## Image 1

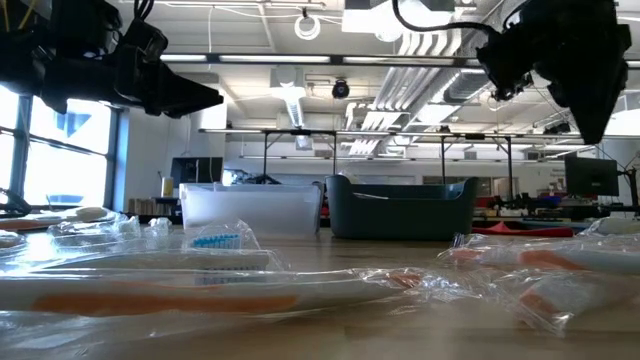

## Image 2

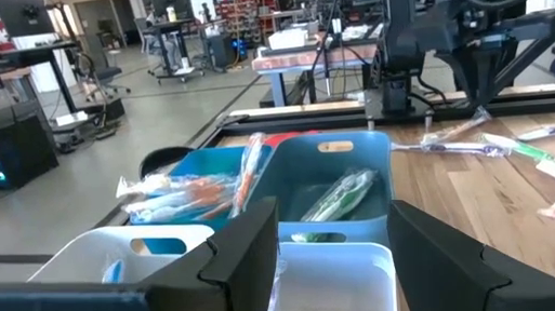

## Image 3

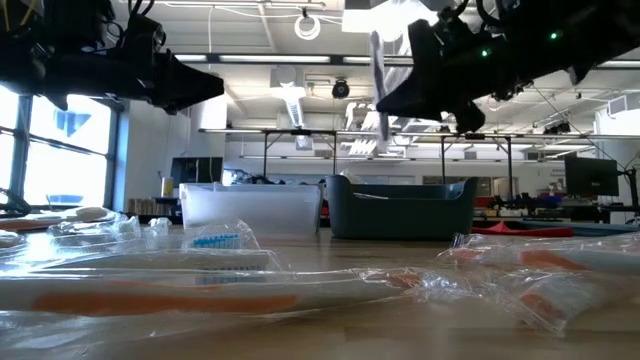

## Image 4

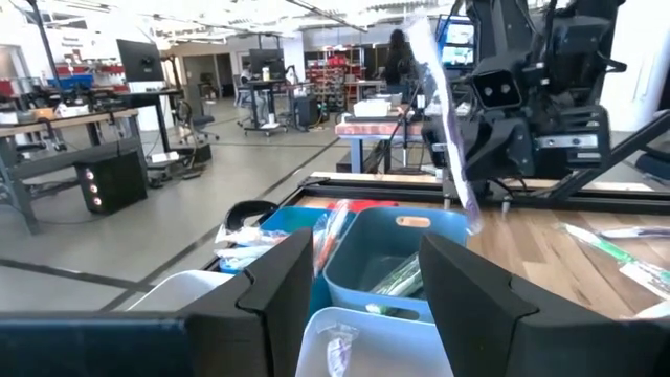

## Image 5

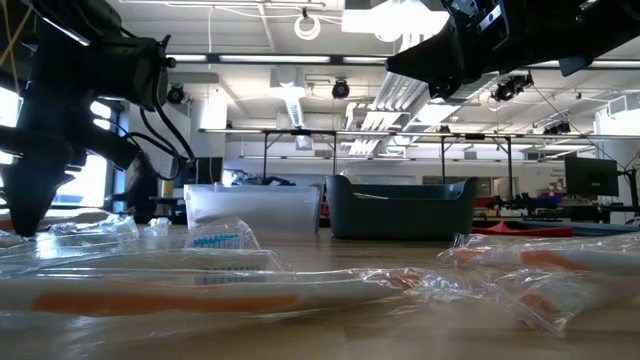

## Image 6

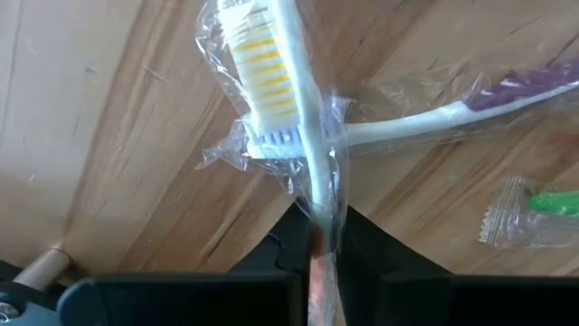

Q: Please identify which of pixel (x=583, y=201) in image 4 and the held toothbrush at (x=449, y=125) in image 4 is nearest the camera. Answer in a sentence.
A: Between pixel (x=583, y=201) in image 4 and the held toothbrush at (x=449, y=125) in image 4, the one that comes first in depth is the held toothbrush at (x=449, y=125) in image 4.
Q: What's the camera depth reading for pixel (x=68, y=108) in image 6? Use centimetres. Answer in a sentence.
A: The camera's distance to pixel (x=68, y=108) in image 6 comes out to 9 centimeters.
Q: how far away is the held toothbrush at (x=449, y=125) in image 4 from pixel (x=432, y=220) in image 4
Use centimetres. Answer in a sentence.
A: Between pixel (x=432, y=220) in image 4 and the held toothbrush at (x=449, y=125) in image 4, the distance is 20 centimeters.
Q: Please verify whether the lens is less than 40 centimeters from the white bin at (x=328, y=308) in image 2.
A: yep
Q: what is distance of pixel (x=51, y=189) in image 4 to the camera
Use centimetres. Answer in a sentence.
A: Relative to the camera, pixel (x=51, y=189) in image 4 sits at a depth of 336 centimeters.
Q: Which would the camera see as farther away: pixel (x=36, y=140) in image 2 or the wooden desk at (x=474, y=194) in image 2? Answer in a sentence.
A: Comparing how far pixel (x=36, y=140) in image 2 and the wooden desk at (x=474, y=194) in image 2 are from the camera, the farther is pixel (x=36, y=140) in image 2.
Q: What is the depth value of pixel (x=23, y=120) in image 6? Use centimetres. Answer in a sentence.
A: The distance between the lens and pixel (x=23, y=120) in image 6 is 9 centimeters.
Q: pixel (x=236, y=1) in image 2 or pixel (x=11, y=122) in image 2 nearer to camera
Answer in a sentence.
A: Of the two, pixel (x=236, y=1) in image 2 and pixel (x=11, y=122) in image 2, the one nearest the camera is pixel (x=11, y=122) in image 2.
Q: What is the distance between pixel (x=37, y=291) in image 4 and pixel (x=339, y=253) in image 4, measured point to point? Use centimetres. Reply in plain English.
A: Straight-line distance, pixel (x=37, y=291) in image 4 to pixel (x=339, y=253) in image 4: 240 centimeters.
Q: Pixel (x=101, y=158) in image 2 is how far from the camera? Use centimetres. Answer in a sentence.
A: Looking through the camera, pixel (x=101, y=158) in image 2 is about 336 centimeters away.
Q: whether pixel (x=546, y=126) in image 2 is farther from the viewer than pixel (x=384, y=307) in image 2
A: yep
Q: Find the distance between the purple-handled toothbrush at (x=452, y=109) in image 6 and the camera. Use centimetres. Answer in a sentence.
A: The camera's distance to the purple-handled toothbrush at (x=452, y=109) in image 6 comes out to 8 centimeters.
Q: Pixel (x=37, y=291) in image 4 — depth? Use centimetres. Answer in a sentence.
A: The distance from the camera to pixel (x=37, y=291) in image 4 is 195 centimeters.
